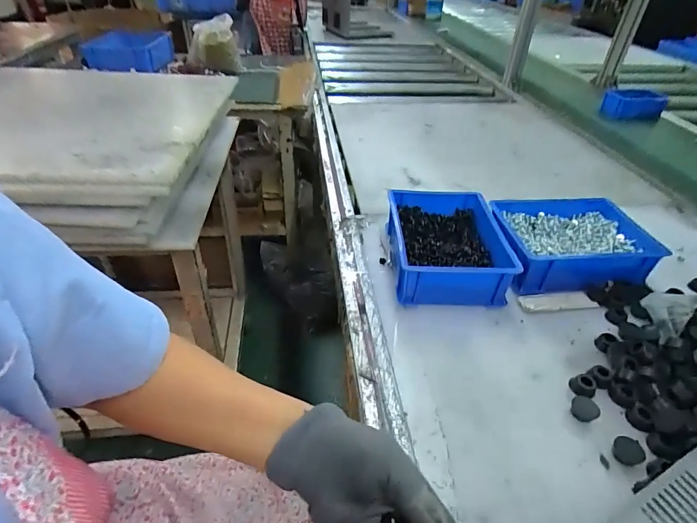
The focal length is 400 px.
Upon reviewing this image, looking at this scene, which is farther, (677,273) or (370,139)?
(370,139)

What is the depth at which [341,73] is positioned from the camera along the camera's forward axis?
5.166ft

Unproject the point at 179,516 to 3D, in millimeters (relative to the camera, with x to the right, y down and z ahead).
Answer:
(-157, 237, 375)

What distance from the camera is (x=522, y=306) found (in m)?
0.52

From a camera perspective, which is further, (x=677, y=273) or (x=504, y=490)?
(x=677, y=273)

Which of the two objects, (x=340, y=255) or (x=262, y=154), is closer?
(x=340, y=255)

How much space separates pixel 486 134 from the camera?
105.5 cm

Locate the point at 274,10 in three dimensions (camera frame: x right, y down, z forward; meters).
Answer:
(-0.307, -1.043, 1.678)

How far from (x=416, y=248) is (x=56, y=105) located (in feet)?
3.67

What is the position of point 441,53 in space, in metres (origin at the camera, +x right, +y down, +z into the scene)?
(0.436, -0.972, 1.888)

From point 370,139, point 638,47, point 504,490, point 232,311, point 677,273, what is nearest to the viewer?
point 504,490

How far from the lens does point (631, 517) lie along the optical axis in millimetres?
306

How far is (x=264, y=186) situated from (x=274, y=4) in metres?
0.78

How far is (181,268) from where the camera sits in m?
0.71

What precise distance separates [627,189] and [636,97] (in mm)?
493

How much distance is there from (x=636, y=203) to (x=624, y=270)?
34.1cm

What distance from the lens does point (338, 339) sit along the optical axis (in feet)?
4.69

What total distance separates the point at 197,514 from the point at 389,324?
0.905 ft

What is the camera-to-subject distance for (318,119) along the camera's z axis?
105.1 cm

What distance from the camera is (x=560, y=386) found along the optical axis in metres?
0.43

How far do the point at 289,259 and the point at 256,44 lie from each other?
1.07 metres

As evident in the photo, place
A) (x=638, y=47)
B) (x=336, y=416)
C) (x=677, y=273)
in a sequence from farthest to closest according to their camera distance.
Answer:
(x=638, y=47)
(x=677, y=273)
(x=336, y=416)

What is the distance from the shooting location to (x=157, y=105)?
1100mm
